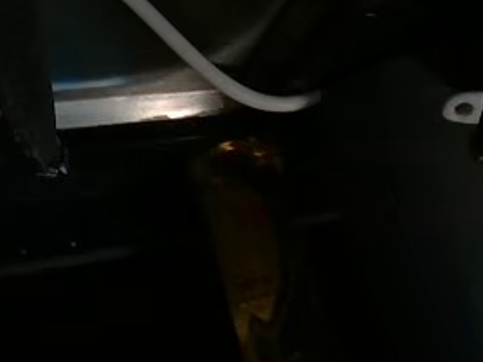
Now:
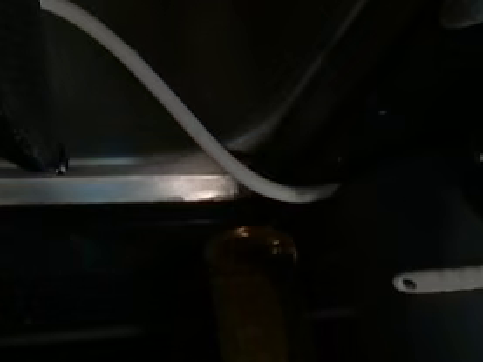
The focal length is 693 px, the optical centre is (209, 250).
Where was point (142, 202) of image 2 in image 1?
[127, 123]
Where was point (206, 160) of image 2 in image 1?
[192, 76]
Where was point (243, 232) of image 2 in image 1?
[228, 146]
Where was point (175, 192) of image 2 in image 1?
[160, 110]
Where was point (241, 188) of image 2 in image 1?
[228, 102]
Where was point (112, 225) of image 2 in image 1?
[101, 148]
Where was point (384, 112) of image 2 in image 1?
[370, 14]
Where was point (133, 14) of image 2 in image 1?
out of view
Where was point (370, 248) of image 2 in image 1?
[359, 151]
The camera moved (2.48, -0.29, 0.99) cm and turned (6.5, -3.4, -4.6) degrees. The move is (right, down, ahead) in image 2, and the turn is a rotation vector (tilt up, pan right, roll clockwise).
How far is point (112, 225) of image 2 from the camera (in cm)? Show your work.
In image 1: (101, 148)
Lens distortion: small
Corrected for the turn = (101, 148) rotated by (-6.5, 3.4, 4.6) degrees = (149, 221)
Shift in x = 149 - 112 = 37 px
Pixels from centre = 149 - 209 = -60 px
Depth = (focal length · move right - pixels from centre · move ahead) / shift = (693 · 2.48 - (-60) · 0.99) / 37 = (1718.64 - (-59.4)) / 37 = 1778.04 / 37 = 48.1 cm
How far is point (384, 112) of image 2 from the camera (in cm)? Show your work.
In image 1: (370, 14)
Lens distortion: small
Corrected for the turn = (370, 14) rotated by (-6.5, 3.4, 4.6) degrees = (424, 111)
Shift in x = 424 - 384 = 40 px
Pixels from centre = 424 - 209 = 215 px
Depth = (focal length · move right - pixels from centre · move ahead) / shift = (693 · 2.48 - 215 · 0.99) / 40 = (1718.64 - 212.85) / 40 = 1505.79 / 40 = 37.6 cm
